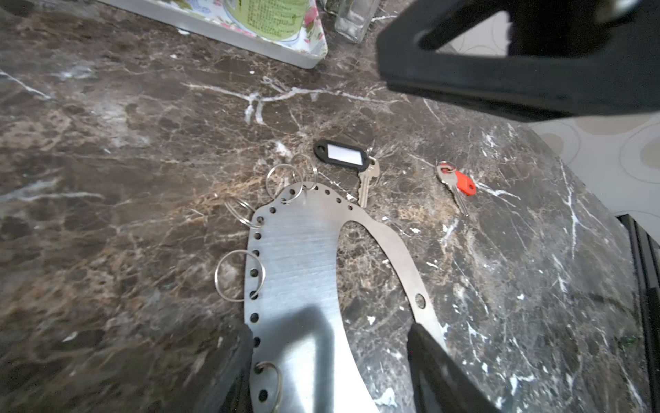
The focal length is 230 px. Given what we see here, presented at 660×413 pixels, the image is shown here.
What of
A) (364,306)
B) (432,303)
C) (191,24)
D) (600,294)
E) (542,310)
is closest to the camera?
(364,306)

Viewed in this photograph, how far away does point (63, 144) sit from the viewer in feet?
0.361

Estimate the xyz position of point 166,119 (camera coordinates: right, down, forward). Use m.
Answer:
(-0.099, -0.049, 0.139)

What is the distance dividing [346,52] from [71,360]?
32.1cm

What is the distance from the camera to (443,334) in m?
0.150

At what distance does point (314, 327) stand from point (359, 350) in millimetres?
28

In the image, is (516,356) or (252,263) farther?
(516,356)

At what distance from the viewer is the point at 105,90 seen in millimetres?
132

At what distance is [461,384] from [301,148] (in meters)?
0.152

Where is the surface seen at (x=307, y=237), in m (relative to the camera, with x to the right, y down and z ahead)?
(-0.014, 0.018, 0.142)

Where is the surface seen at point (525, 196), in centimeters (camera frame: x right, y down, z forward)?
(25.3, -1.2, 30.2)

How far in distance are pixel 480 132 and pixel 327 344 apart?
0.353 meters

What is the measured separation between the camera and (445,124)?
0.985 feet

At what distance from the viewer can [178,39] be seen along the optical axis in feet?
0.572

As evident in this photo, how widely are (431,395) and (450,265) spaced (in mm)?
121

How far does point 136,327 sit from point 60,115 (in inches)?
4.31

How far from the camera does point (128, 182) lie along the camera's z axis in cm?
11.4

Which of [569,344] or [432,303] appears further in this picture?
[569,344]

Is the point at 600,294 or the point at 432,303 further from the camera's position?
the point at 600,294

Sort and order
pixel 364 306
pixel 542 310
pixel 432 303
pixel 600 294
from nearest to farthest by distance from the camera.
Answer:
pixel 364 306 → pixel 432 303 → pixel 542 310 → pixel 600 294

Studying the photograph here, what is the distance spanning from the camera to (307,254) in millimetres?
137

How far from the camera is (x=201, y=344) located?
97 millimetres

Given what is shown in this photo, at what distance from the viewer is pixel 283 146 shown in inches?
6.62
